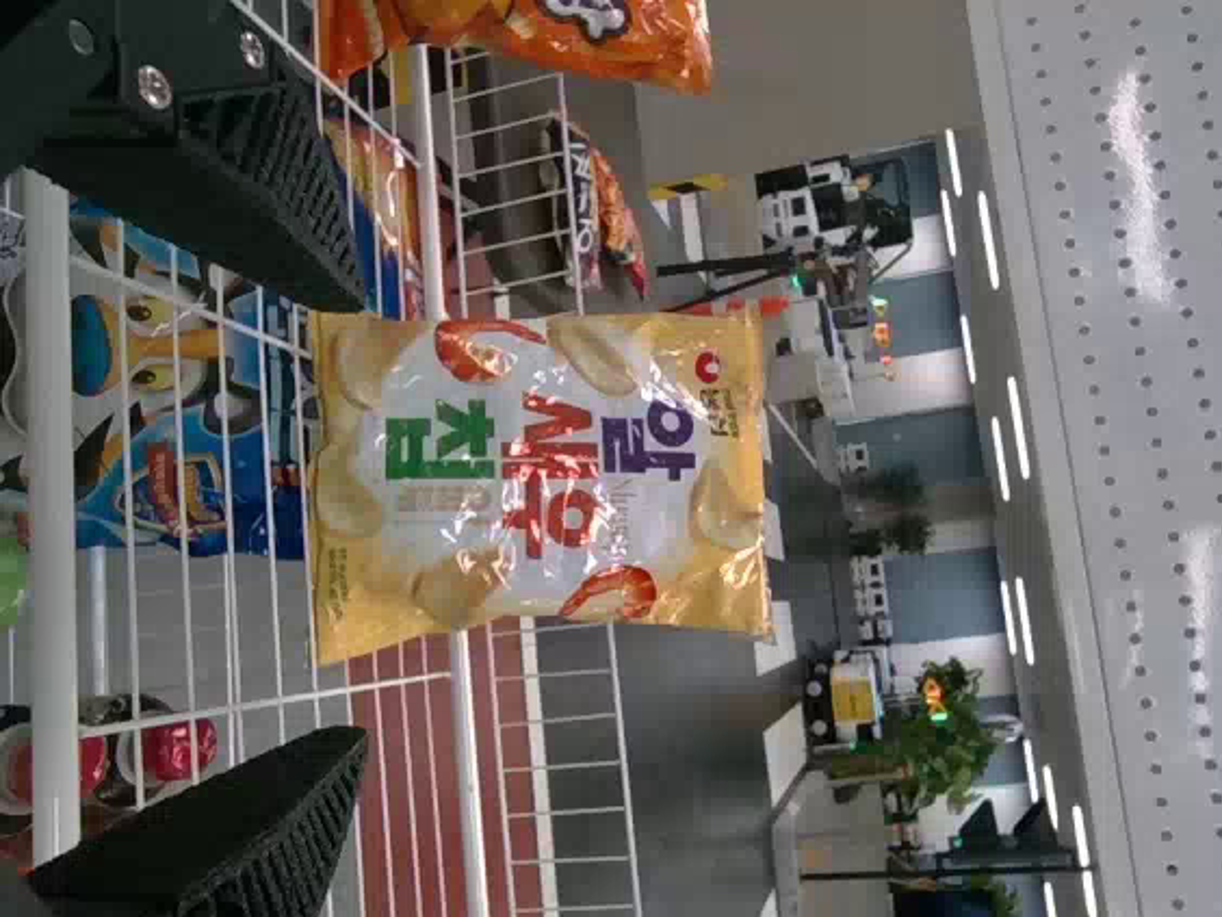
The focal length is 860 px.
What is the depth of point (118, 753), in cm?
45.7
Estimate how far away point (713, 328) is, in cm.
47.5
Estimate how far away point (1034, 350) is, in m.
0.435
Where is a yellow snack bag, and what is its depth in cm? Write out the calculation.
Position in the image: (544, 482)
Edges: (315, 489), (764, 478)
Size in pixels = sqrt((764 - 315)^2 + (489 - 478)^2) = 449 px
Actual size ≈ 22.3 cm
Depth = focal length * actual size / size in pixels = 860 * 22.3 / 449 = 42.7 cm
